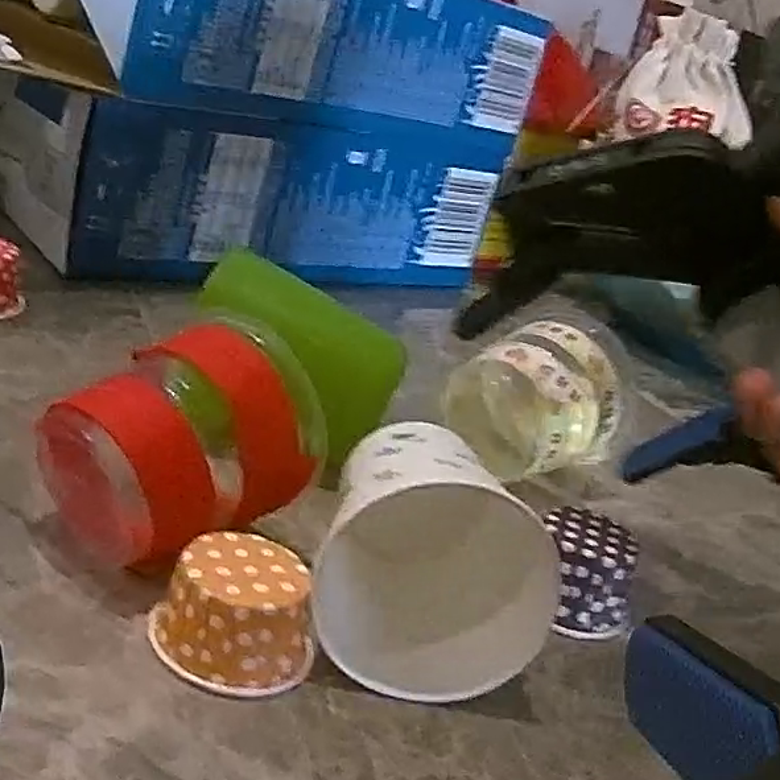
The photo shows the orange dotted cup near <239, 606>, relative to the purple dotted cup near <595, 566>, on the left.
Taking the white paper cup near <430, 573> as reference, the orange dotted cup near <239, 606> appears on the left side in the photo.
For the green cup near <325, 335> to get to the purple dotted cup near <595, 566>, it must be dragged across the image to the right.
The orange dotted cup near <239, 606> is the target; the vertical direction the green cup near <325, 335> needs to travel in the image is down.
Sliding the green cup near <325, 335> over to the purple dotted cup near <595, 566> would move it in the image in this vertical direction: down.
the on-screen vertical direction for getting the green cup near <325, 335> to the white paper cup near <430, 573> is down
